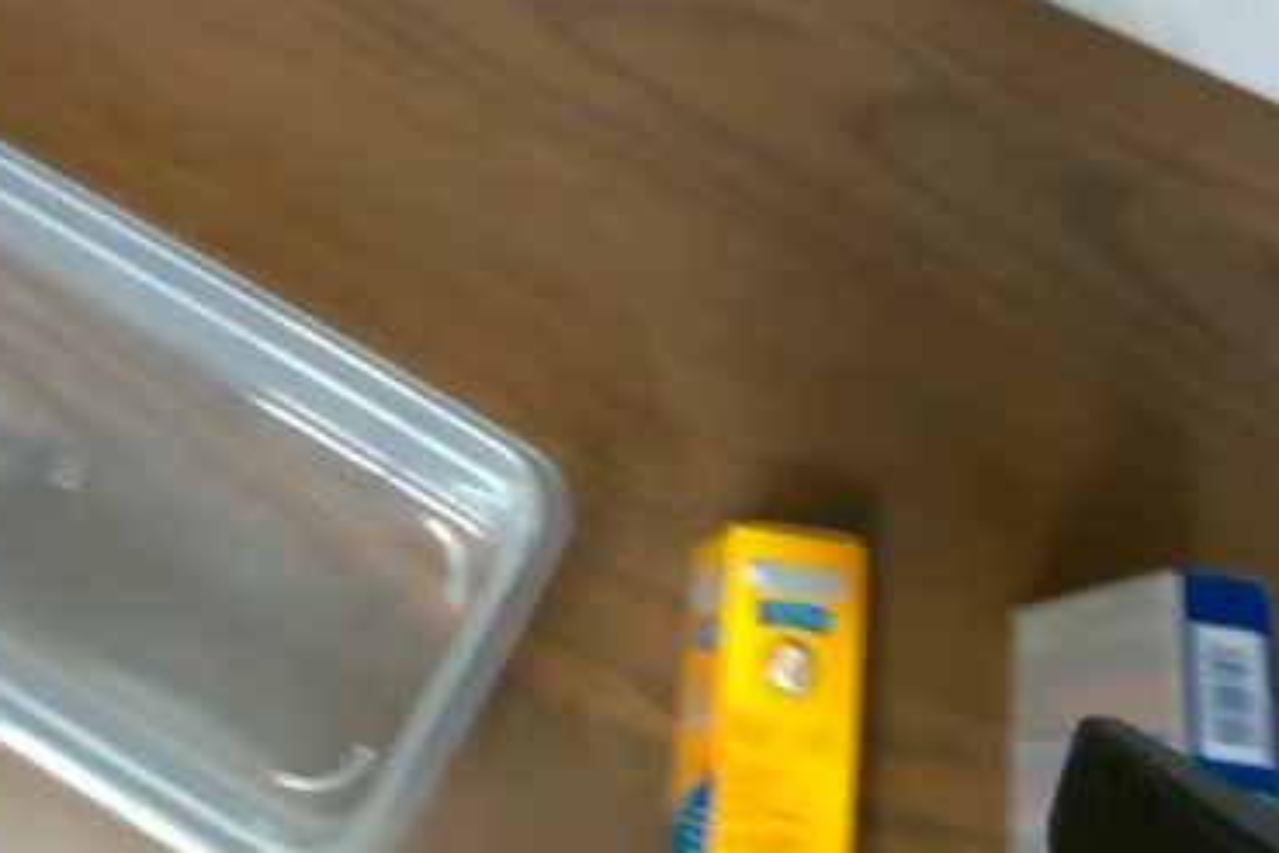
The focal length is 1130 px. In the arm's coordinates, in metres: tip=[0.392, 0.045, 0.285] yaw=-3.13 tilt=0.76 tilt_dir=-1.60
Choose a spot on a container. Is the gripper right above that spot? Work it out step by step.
Container: at (46, 462)
Going straight down, the gripper lands at: (460, 785)
Offset right in the picture ≈ -0.147 m
Offset up in the picture ≈ 0.106 m
Picture right, in the arm's axes = (cos(yaw), sin(yaw)) = (cos(-3.13), sin(-3.13)) = (-1.000, -0.012)
Picture up, in the arm's axes = (-sin(yaw), cos(yaw)) = (0.012, -1.000)
Move = offset right · picture right + offset up · picture up = -0.147 · (-1.000, -0.012) + 0.106 · (0.012, -1.000) = (0.148, -0.104) m
Goal = tip + move = (0.392, 0.045) + (0.148, -0.104) = (0.540, -0.059) m
Distance to move = √(0.148² + (-0.104)²) = 0.181 m
Lined up (within 0.02 m)? 0.181 ≥ 0.02, so no
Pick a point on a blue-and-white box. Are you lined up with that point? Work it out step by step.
Blue-and-white box: at (1149, 650)
Going straight down, the gripper lands at: (460, 785)
Offset right in the picture ≈ 0.187 m
Offset up in the picture ≈ 0.036 m
Picture right, in the arm's axes = (cos(yaw), sin(yaw)) = (cos(-3.13), sin(-3.13)) = (-1.000, -0.012)
Picture up, in the arm's axes = (-sin(yaw), cos(yaw)) = (0.012, -1.000)
Move = offset right · picture right + offset up · picture up = 0.187 · (-1.000, -0.012) + 0.036 · (0.012, -1.000) = (-0.187, -0.038) m
Goal = tip + move = (0.392, 0.045) + (-0.187, -0.038) = (0.205, 0.007) m
Distance to move = √((-0.187)² + (-0.038)²) = 0.191 m
Lined up (within 0.02 m)? 0.191 ≥ 0.02, so no
